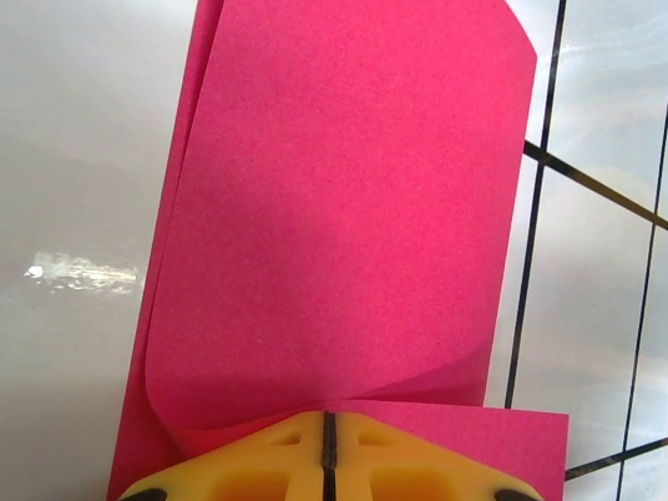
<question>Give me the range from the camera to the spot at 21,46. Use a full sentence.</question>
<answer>Along the camera's viewing axis, the spot at 21,46 is 6.0 cm out.</answer>
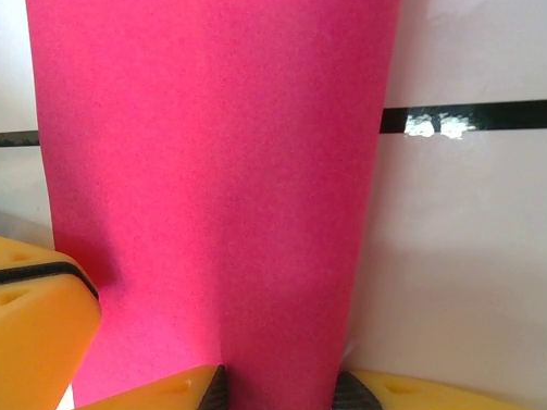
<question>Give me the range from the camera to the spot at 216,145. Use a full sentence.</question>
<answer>Along the camera's viewing axis, the spot at 216,145 is 8.1 cm out.</answer>
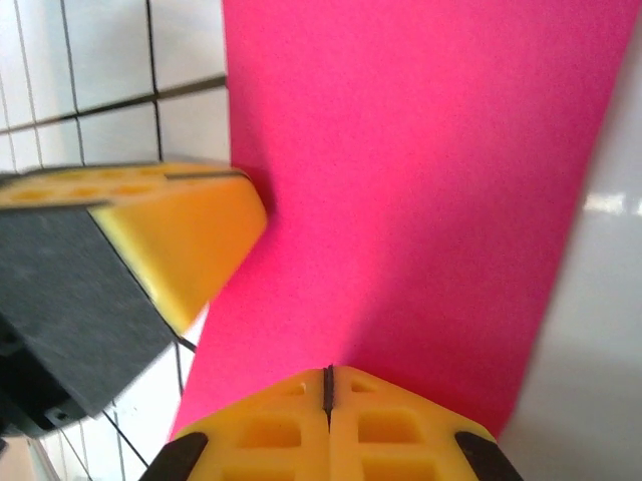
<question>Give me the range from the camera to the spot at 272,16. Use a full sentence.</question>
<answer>Along the camera's viewing axis, the spot at 272,16 is 10.1 cm out.</answer>
